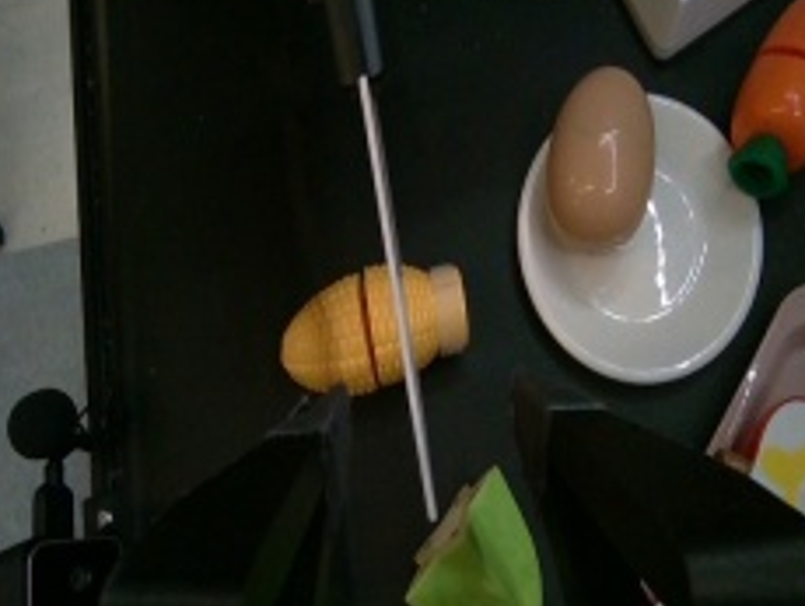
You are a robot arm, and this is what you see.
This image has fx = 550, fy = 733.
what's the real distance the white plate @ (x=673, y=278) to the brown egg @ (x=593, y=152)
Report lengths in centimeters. It comes to 5.9 cm.
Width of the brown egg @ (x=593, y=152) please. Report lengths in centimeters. Maybe 4.0 cm.
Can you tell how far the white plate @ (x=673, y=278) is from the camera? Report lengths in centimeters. Estimated at 23.7 cm.
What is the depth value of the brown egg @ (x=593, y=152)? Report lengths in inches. It's 8.5 in away.
